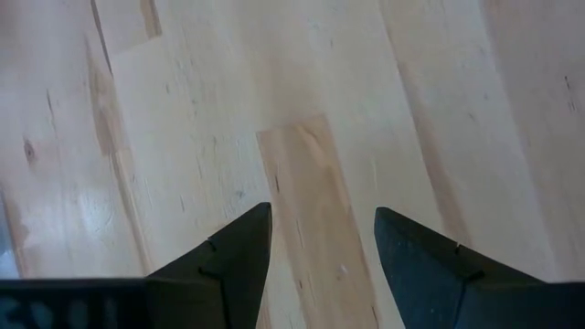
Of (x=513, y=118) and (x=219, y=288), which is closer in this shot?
(x=219, y=288)

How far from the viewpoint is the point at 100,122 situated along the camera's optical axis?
0.201 m

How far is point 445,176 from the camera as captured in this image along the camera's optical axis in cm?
15.4

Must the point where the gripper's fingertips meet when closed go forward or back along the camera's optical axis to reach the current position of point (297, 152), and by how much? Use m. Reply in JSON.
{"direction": "forward", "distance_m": 0.062}

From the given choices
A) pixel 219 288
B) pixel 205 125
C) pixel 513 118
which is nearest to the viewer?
pixel 219 288

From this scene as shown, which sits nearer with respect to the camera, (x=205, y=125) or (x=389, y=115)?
(x=389, y=115)

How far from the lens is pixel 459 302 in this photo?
61mm

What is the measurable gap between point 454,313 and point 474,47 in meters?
0.140

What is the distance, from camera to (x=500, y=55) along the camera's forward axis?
14.8cm

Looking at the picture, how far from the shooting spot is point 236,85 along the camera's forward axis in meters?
0.179

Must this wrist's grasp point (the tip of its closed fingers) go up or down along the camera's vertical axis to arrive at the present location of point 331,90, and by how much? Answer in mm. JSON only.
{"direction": "up", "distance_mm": 62}

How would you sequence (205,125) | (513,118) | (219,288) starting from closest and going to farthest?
(219,288)
(513,118)
(205,125)

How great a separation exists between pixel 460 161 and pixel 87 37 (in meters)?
0.249

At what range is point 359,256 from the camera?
165 millimetres

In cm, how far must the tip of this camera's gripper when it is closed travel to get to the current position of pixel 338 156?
6.4

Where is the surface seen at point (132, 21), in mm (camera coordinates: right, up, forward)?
(-107, 96, 194)

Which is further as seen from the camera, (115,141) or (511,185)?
(115,141)

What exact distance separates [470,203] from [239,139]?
5.18 inches

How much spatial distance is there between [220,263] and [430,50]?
0.493 feet

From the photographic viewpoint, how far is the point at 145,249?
19.5 centimetres

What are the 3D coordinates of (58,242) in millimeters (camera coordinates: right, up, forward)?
(-170, -54, 210)

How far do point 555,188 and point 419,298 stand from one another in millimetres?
119

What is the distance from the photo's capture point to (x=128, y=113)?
19.5 cm

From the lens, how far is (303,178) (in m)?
0.171

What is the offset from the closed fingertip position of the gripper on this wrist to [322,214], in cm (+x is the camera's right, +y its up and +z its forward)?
(0.5, -0.8, 6.0)

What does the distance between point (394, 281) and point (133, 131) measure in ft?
0.598

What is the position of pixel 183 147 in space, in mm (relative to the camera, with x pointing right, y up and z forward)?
(-71, 12, 187)
